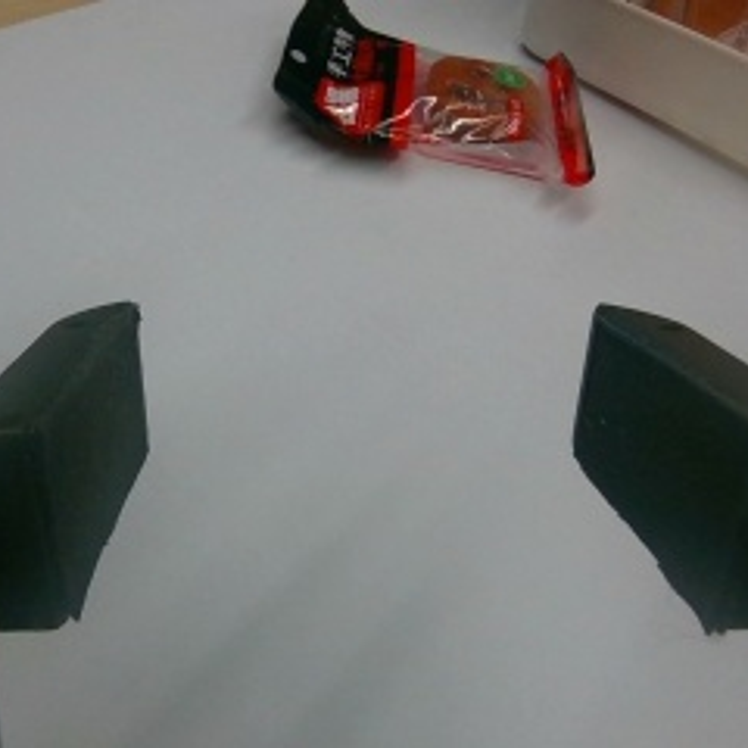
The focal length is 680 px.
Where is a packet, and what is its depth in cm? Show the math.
Pixel: (400, 98)
Edge pixels: (284, 56), (583, 132)
Span in the image = sqrt((583 - 284)^2 + (132 - 56)^2) = 309 px
Real span ≈ 14.8 cm
Depth = focal length * real span / span in the image = 680 * 14.8 / 309 = 32.6 cm
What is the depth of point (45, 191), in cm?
27.1
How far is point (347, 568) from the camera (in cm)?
19.4
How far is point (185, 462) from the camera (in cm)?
20.6
